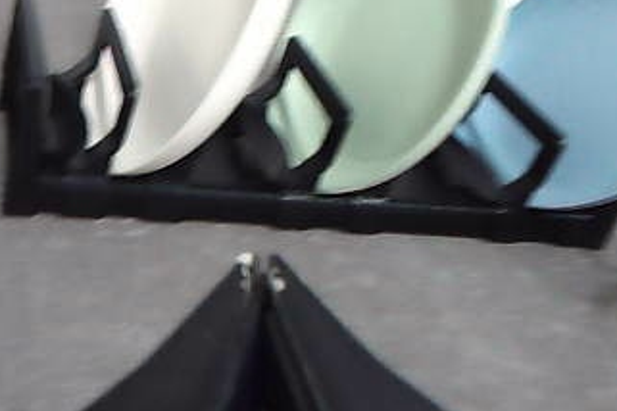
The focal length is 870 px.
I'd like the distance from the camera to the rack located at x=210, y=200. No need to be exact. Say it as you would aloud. Four hundred ninety millimetres
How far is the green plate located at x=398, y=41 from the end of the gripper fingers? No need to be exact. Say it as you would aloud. Four hundred thirty-eight millimetres
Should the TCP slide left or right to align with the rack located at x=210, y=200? Left
